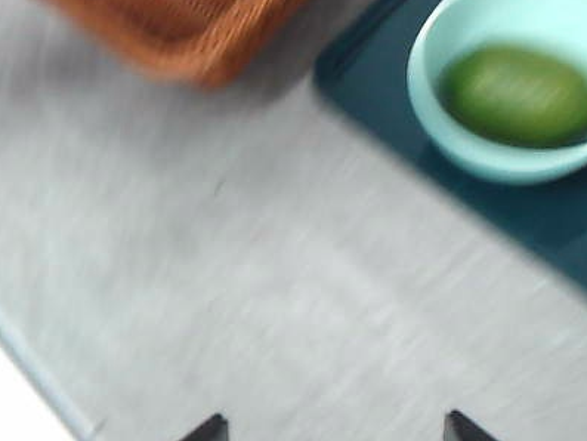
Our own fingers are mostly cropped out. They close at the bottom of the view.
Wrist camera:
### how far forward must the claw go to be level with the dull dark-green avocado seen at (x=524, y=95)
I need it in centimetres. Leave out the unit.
25.0

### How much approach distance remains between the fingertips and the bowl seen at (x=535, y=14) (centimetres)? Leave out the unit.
29.5

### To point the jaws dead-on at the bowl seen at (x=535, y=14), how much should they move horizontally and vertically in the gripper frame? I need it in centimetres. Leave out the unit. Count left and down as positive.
[-11.2, -7.2]

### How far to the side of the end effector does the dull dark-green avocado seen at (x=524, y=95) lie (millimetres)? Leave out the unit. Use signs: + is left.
-98

